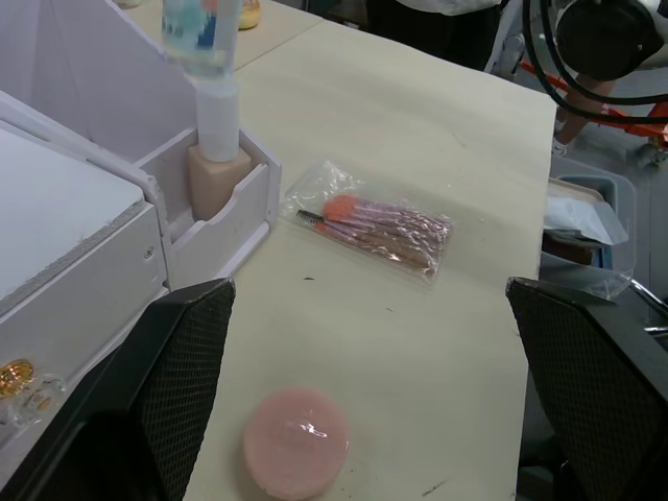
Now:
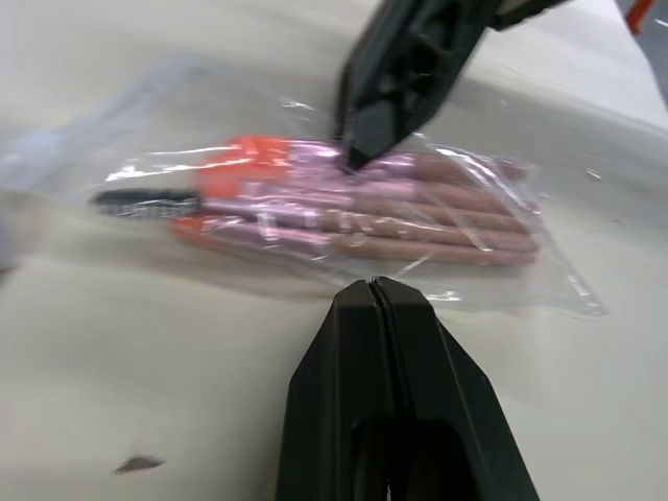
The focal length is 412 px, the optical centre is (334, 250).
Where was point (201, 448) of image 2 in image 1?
[324, 273]
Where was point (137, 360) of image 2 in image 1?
[306, 252]
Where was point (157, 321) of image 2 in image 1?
[310, 244]
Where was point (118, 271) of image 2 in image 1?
[299, 230]
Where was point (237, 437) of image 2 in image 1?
[333, 272]
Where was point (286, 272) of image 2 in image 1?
[348, 234]
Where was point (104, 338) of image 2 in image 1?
[297, 246]
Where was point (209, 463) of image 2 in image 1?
[326, 276]
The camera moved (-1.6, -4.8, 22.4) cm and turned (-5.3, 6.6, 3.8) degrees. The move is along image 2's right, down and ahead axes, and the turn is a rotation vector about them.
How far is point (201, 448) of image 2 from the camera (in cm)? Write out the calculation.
Match in image 1: (324, 273)
Lens distortion: small
Without the rotation = (324, 273) rotated by (5.3, -6.6, -3.8) degrees = (276, 237)
Shift in y = 237 - 448 = -211 px
Pixels from centre = 237 - 250 = -13 px
Depth = (focal length · move down - pixels from centre · move ahead) / shift = (412 · (-4.8) - (-13) · 22.4) / (-211) = (-1977.6 - (-291.2)) / (-211) = -1686.4 / (-211) = 8.0 cm
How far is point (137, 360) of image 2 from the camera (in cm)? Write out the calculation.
Match in image 1: (306, 252)
Lens distortion: small
Without the rotation = (306, 252) rotated by (5.3, -6.6, -3.8) degrees = (256, 217)
Shift in y = 217 - 360 = -143 px
Pixels from centre = 217 - 250 = -33 px
Depth = (focal length · move down - pixels from centre · move ahead) / shift = (412 · (-4.8) - (-33) · 22.4) / (-143) = (-1977.6 - (-739.2)) / (-143) = -1238.4 / (-143) = 8.7 cm
